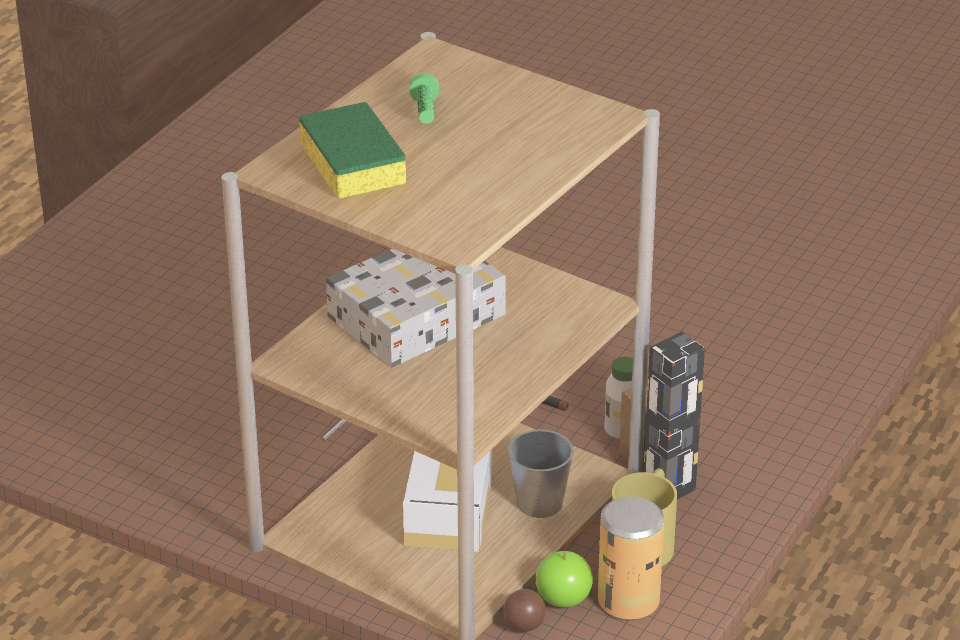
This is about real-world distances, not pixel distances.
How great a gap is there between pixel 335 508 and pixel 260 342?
0.34 metres

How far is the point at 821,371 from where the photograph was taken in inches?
116.48

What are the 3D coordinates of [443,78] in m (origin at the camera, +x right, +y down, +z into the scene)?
(-0.038, -0.251, 2.570)

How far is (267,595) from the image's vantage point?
266.0 cm

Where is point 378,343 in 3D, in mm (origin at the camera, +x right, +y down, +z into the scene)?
(-105, 24, 2563)

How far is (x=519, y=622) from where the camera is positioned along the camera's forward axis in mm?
2573

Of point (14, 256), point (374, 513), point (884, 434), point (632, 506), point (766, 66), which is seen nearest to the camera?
point (632, 506)

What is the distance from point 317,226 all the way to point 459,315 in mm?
923

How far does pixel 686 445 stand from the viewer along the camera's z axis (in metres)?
2.73

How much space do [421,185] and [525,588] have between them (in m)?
0.50

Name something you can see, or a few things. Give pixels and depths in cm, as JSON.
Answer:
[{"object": "bolt", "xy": [424, 95], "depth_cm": 249.9}, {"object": "ball", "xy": [524, 610], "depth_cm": 257.0}]

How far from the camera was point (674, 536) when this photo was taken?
2682mm

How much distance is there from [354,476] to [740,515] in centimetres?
43.5

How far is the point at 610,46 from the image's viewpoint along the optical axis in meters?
3.58

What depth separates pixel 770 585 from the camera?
3.79 meters

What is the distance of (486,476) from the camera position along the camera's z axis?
8.900 ft

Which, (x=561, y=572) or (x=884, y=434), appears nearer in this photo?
(x=561, y=572)
